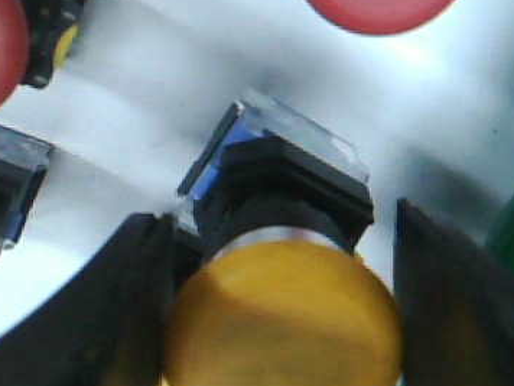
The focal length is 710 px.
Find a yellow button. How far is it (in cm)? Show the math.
Position in the image: (285, 331)
Edge pixels: (165, 346), (400, 346)
Apparent size = 400 - 165 = 235 px
True size ≈ 3.7 cm
Depth = focal length * true size / apparent size = 710 * 3.7 / 235 = 11.2 cm
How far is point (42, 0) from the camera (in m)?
0.17
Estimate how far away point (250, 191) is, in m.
0.15
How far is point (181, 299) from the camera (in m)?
0.11
